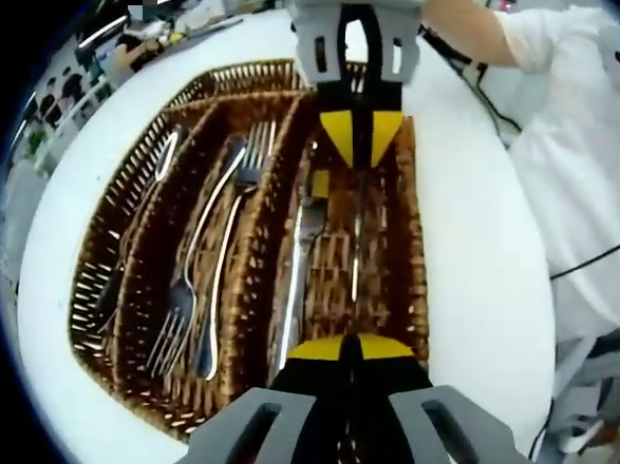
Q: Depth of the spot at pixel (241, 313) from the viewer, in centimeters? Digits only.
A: 9.5
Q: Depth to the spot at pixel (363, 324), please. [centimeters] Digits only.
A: 11.7
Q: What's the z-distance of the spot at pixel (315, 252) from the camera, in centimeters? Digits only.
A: 13.9
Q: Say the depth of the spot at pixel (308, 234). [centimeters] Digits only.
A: 14.4
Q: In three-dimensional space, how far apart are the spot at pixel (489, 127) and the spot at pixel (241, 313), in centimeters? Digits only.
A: 39.1
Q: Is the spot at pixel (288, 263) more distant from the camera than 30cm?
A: No
